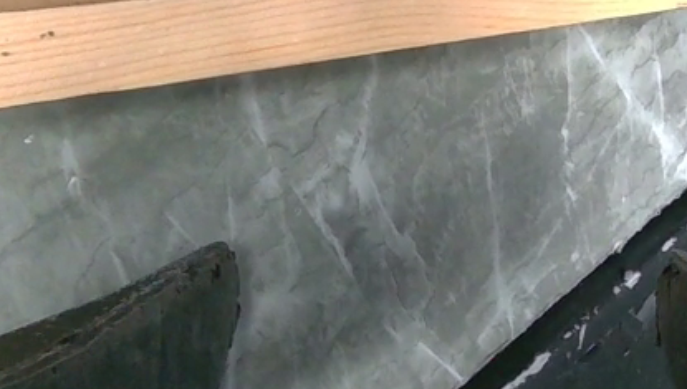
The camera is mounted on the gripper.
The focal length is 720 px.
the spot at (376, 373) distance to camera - 17.6 centimetres
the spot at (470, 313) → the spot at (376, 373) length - 2.8 centimetres
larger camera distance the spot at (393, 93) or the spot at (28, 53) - The spot at (393, 93)
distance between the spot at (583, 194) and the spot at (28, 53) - 13.4 centimetres
